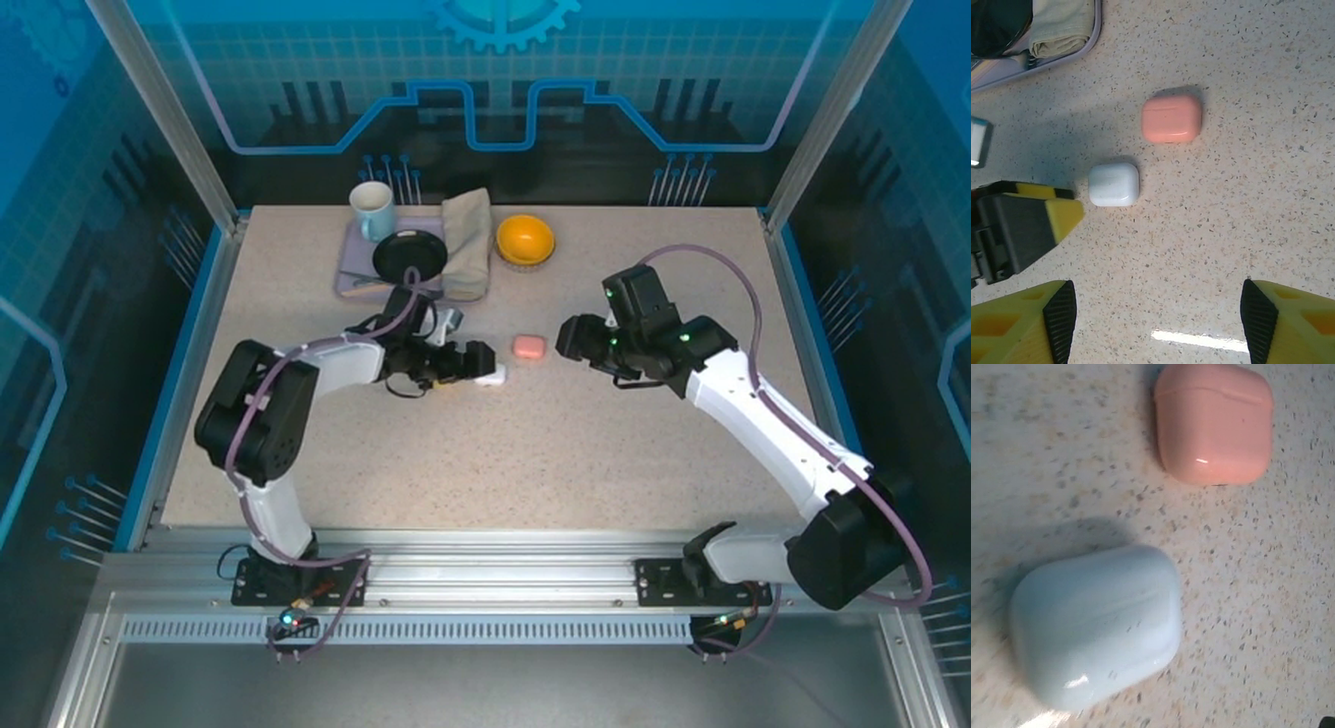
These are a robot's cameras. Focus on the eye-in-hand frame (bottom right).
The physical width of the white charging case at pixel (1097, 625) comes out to 0.056 m.
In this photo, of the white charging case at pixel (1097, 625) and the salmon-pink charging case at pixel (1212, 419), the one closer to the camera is the white charging case.
